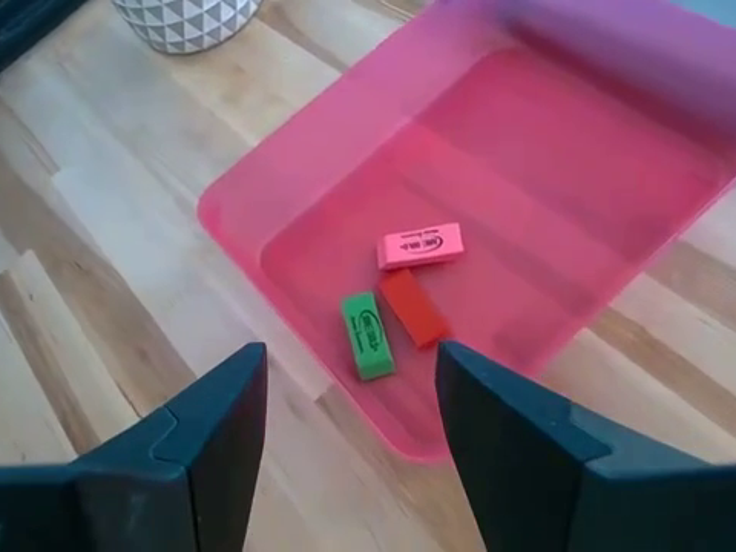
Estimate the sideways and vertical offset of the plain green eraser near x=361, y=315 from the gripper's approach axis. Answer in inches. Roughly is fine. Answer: 1 right, then 3 down
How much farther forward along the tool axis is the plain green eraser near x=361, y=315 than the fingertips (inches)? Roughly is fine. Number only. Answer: 7
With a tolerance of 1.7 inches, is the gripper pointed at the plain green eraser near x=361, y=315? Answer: no
